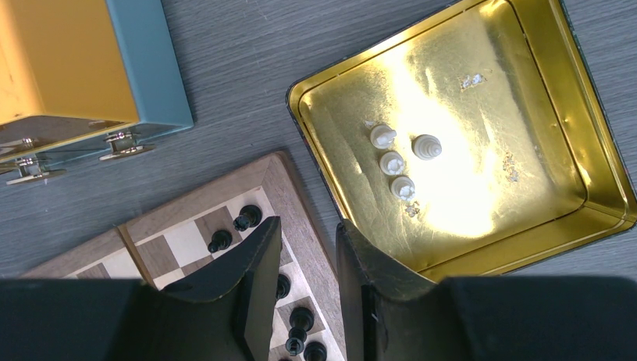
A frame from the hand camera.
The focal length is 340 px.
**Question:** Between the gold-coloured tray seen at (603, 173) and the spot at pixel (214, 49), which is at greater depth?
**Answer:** the spot at pixel (214, 49)

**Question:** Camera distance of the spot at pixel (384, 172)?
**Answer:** about 26.1 cm

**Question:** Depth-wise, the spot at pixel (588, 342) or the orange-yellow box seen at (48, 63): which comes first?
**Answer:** the spot at pixel (588, 342)

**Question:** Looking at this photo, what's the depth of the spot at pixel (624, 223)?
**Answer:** about 20.9 cm

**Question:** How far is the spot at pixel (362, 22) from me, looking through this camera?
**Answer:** about 25.7 cm

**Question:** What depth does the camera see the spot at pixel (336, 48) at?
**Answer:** about 26.1 cm

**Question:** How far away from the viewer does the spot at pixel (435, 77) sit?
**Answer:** about 25.3 cm

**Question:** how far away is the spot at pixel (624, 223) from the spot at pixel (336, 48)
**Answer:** about 22.3 cm

